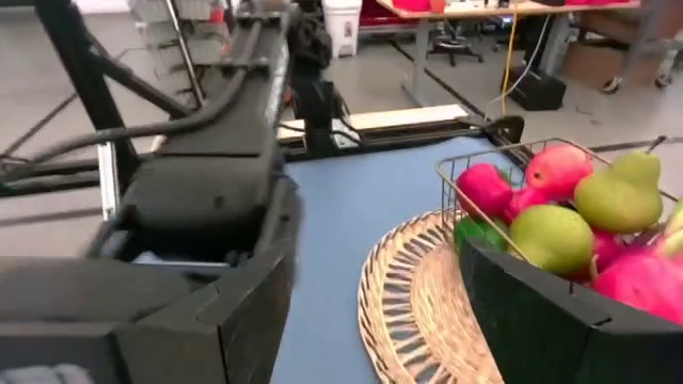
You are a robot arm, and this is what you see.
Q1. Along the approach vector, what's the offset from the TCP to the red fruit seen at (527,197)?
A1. Roughly 29.9cm ahead of the tips.

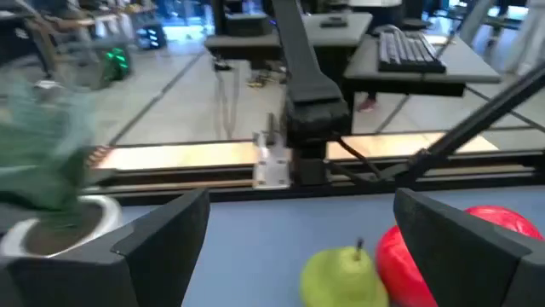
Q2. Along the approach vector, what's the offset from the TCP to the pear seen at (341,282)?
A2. Roughly 8.2cm ahead of the tips.

